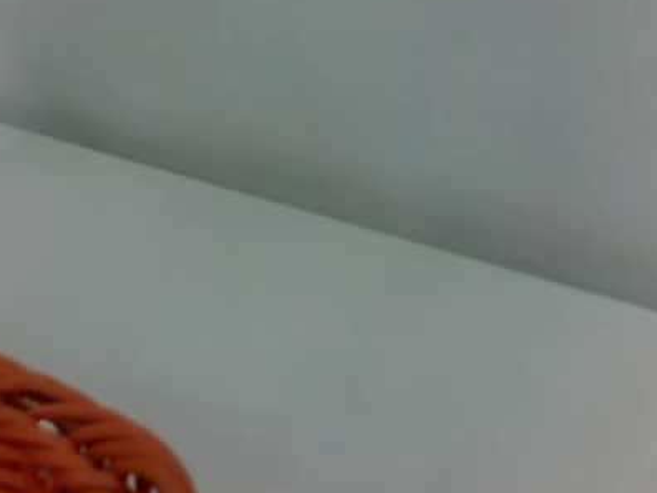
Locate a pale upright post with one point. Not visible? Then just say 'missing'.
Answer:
missing
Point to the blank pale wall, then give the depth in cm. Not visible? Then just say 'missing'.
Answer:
[400, 19], 36.0 cm
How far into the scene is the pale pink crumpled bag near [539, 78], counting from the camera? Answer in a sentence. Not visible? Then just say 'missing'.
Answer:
missing
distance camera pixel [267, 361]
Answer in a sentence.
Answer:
The depth is 34.1 cm.
